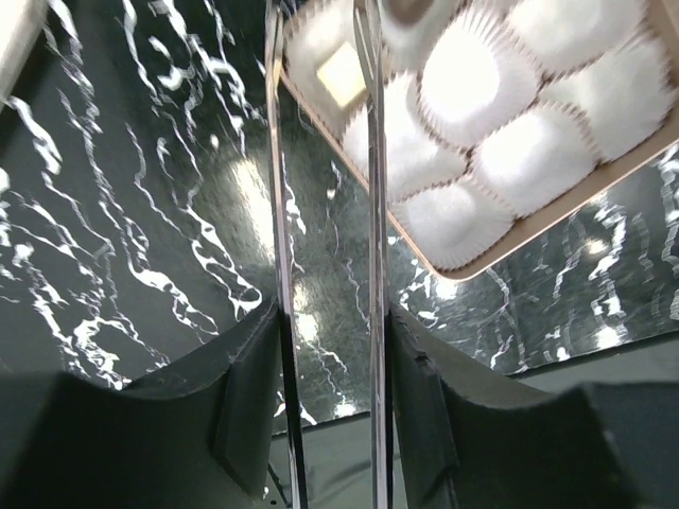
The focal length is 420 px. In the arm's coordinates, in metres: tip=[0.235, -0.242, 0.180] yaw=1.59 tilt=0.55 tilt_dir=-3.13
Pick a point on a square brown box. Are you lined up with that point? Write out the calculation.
Square brown box: pixel (619, 167)
Going straight down, the gripper lands at: (337, 213)
Gap right in the picture ≈ 0.176 m
Gap up in the picture ≈ 0.042 m
Picture right, in the arm's axes = (cos(yaw), sin(yaw)) = (cos(1.59), sin(1.59)) = (-0.019, 1.000)
Picture up, in the arm's axes = (-sin(yaw), cos(yaw)) = (-1.000, -0.019)
Move = gap right * picture right + gap up * picture up = 0.176 * (-0.019, 1.000) + 0.042 * (-1.000, -0.019) = (-0.045, 0.175) m
Goal = tip + move = (0.235, -0.242) + (-0.045, 0.175) = (0.190, -0.067) m
Distance to move = sqrt((-0.045)^2 + 0.175^2) = 0.181 m
Lined up (within 0.02 m)? 0.181 >= 0.02, so no
